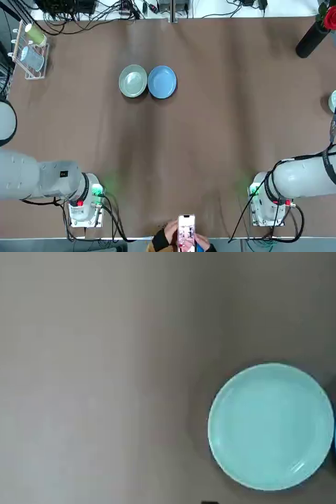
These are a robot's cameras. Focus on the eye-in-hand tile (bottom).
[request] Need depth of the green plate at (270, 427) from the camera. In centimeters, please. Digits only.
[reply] 57.4
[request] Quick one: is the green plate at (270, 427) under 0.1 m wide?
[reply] no
